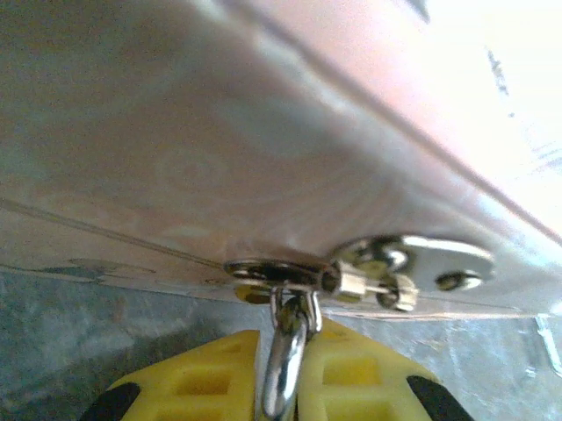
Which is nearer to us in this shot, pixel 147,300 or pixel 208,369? pixel 208,369
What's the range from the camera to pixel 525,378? roughly 239 millimetres
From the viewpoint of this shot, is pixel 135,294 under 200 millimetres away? yes
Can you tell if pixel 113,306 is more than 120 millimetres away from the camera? no
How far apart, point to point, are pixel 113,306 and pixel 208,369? roughly 32 millimetres
